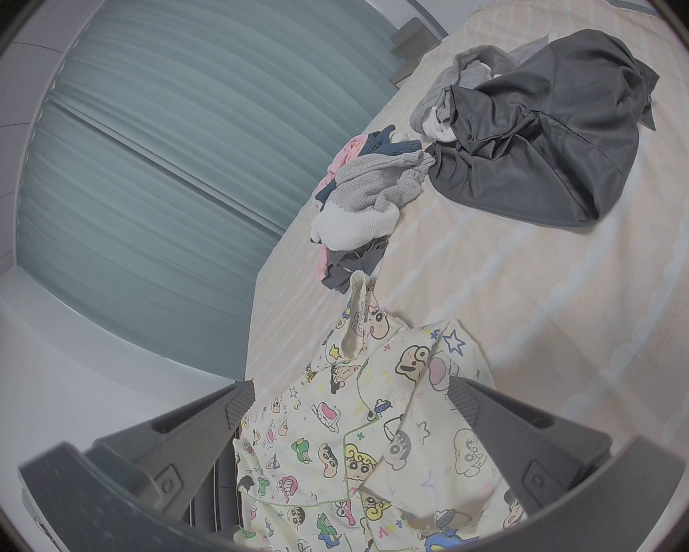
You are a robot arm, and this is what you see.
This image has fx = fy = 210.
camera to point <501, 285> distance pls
Around 17.8 cm.
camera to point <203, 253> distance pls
Around 131.6 cm.
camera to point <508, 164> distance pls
Around 20.9 cm.
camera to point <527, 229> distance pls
Around 17.4 cm.
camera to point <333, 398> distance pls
Around 27.2 cm.
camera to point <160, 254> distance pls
Around 119.4 cm.
